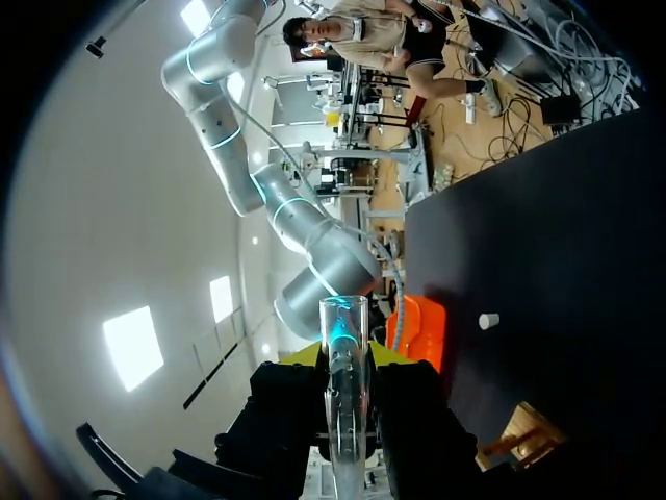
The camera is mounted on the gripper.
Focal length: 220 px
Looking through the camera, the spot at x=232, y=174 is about 0.45 m away.
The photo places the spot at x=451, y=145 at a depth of 1.47 m.
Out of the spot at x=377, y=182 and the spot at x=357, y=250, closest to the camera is the spot at x=357, y=250.
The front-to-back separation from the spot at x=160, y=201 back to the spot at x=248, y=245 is 2.29 m.
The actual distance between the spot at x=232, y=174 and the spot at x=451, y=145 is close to 1.70 m.
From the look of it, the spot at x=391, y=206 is 3.29 m from the camera.
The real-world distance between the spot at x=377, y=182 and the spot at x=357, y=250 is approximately 4.21 m.
